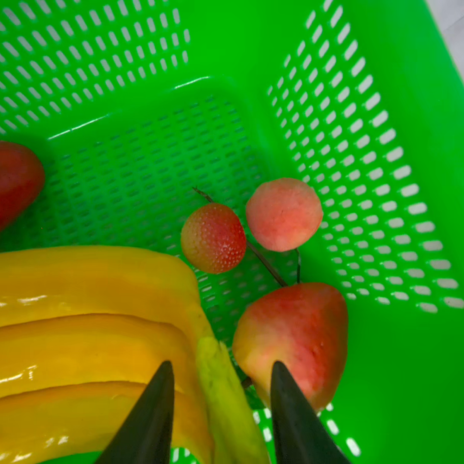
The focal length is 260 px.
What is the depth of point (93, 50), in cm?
14.1
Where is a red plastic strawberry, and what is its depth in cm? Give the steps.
Position in the image: (212, 236)
Endpoints: (198, 209), (228, 270)
Apparent span = sqrt((228 - 198)**2 + (270 - 209)**2) = 68 px
Physical span ~ 3.6 cm
Distance from the camera = focal length * physical span / apparent span = 260 * 3.6 / 68 = 13.8 cm
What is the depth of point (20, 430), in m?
0.12
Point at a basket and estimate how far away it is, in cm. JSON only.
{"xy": [158, 97], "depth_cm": 17.8}
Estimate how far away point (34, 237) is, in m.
0.17
